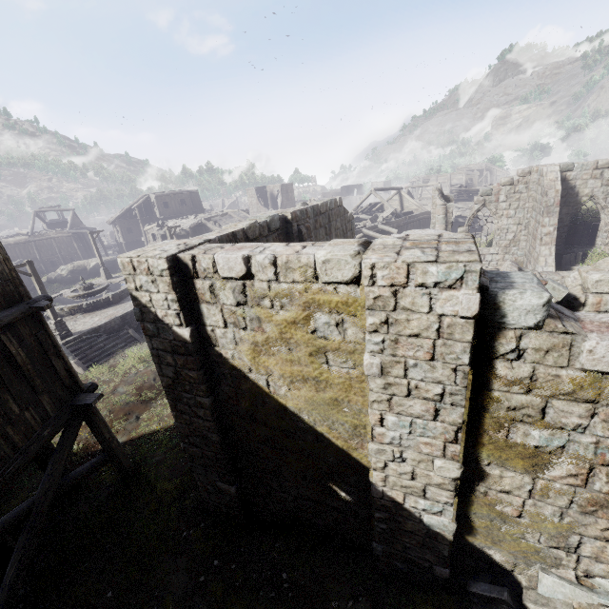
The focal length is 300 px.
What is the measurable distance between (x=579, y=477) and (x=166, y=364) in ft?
23.5

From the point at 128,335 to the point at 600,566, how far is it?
2247 cm

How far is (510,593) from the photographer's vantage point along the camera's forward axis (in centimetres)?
505

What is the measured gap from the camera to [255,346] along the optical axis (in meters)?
5.50

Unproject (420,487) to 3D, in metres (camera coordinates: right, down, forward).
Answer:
(1.86, 2.95, 4.90)

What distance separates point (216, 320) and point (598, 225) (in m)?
24.9

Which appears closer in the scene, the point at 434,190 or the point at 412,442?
the point at 412,442

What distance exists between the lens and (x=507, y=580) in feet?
17.5

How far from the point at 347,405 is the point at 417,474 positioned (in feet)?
4.81

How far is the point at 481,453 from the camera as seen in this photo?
453 cm

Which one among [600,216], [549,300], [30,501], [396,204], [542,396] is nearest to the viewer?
[549,300]

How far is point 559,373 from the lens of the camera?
3.72 meters

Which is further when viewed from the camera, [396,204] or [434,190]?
[396,204]

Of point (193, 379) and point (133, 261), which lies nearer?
point (133, 261)

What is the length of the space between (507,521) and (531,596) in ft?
4.35

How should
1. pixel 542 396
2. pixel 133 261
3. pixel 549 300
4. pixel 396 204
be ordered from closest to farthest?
pixel 549 300 < pixel 542 396 < pixel 133 261 < pixel 396 204

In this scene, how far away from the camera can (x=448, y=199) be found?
2088 cm

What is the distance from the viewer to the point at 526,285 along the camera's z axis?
364 cm

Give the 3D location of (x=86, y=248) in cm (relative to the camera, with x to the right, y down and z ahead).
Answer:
(-3335, -850, 4650)

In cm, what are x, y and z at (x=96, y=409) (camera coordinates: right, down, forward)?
(-610, 309, 894)

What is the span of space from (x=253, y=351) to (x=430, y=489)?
12.0ft

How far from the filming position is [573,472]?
4160mm

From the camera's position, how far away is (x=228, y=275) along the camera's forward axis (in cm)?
509
